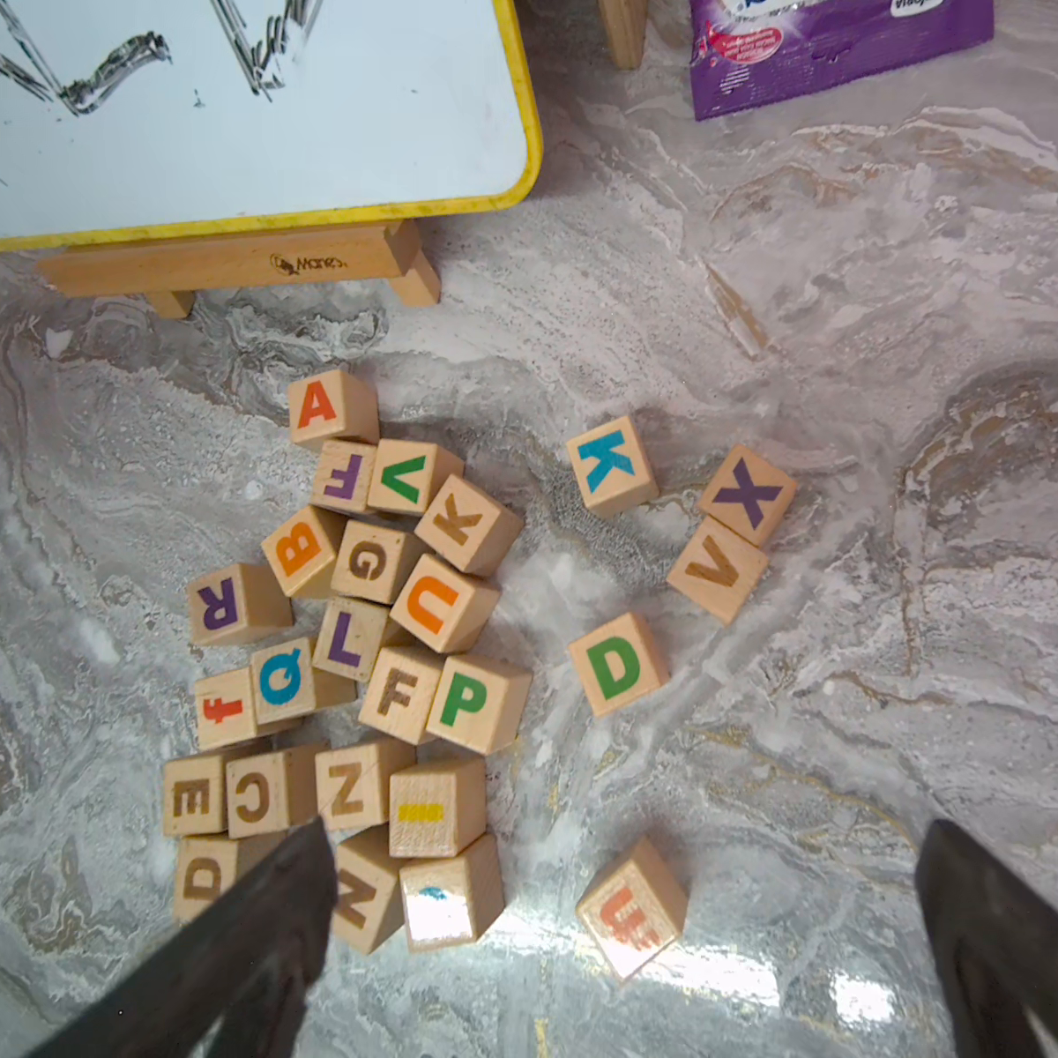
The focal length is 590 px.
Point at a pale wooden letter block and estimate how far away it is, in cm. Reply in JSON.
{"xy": [436, 799], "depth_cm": 23.8}
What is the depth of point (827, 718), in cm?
24.2
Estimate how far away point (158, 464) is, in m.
0.33
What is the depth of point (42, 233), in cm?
29.9
